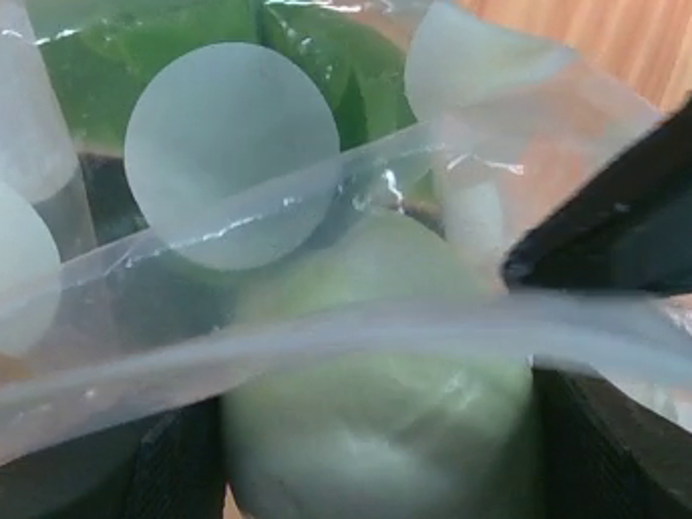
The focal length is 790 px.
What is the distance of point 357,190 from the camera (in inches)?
4.22

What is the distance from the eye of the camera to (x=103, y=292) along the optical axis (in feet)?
0.327

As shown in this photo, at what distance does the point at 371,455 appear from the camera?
103mm

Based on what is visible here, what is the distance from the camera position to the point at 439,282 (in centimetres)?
10.2

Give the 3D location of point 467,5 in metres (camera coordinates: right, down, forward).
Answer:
(0.042, -0.088, 0.269)

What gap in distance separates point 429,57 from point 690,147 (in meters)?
0.052

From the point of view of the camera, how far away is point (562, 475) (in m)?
0.114

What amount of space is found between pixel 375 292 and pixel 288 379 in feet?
0.054

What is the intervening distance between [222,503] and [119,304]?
0.146 feet

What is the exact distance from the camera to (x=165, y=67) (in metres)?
0.101

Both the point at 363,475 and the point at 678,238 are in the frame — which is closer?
the point at 678,238

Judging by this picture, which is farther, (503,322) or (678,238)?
(503,322)

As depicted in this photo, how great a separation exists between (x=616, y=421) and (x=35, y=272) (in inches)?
3.02

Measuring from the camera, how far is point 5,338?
97mm

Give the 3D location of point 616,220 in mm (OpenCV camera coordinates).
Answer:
(26, -4, 75)

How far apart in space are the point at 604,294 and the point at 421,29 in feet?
0.163

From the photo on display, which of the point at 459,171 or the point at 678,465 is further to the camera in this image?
the point at 459,171

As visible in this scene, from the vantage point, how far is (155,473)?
9.2 cm

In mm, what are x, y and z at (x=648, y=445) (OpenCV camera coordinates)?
(37, 23, 93)

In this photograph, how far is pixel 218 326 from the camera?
10.5cm

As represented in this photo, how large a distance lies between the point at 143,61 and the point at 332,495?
61mm
